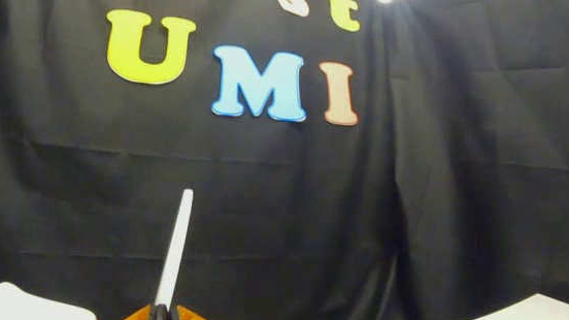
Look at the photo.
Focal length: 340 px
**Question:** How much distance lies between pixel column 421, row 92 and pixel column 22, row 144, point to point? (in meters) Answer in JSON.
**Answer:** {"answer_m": 1.51}

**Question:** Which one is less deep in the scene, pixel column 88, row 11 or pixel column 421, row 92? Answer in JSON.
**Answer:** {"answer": "pixel column 88, row 11"}

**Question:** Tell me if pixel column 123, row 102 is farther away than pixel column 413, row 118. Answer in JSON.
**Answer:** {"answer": false}

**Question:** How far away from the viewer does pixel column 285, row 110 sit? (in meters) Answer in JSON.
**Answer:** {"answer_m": 1.27}

